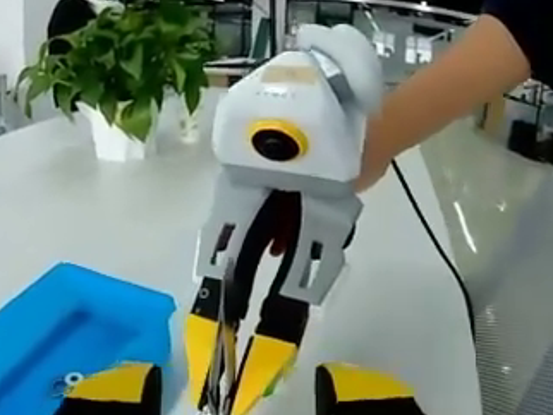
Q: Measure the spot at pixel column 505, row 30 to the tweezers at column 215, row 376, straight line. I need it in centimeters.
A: 33.6
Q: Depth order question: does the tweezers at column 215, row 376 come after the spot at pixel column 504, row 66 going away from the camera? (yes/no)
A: no
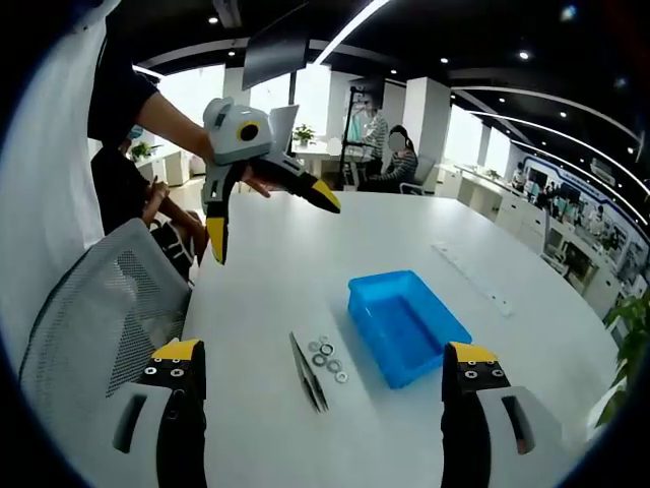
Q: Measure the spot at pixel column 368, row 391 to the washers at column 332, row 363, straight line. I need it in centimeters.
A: 5.9
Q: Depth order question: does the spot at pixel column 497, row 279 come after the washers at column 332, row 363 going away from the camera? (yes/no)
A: yes
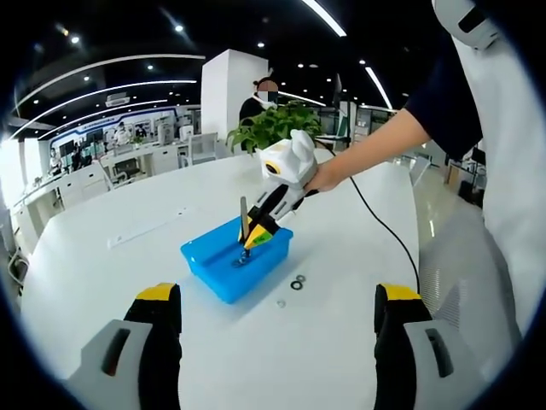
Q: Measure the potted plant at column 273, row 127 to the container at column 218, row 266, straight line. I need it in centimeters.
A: 52.3
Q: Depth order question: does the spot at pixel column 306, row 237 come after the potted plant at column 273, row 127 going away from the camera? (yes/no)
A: no
